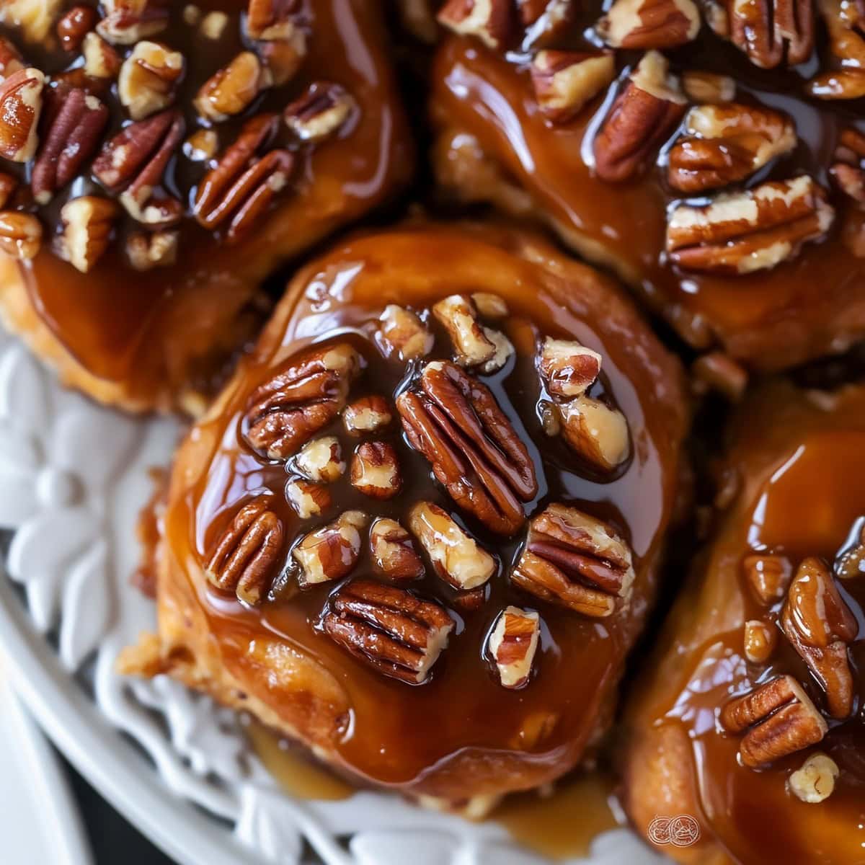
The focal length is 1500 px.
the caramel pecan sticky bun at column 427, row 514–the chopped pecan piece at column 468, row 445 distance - 0.5 inches
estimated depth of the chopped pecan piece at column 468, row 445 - 8.9 inches
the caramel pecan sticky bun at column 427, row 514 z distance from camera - 8.9 inches
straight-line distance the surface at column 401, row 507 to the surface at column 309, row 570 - 0.7 inches
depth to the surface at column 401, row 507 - 8.9 inches
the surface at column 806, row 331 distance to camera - 9.7 inches
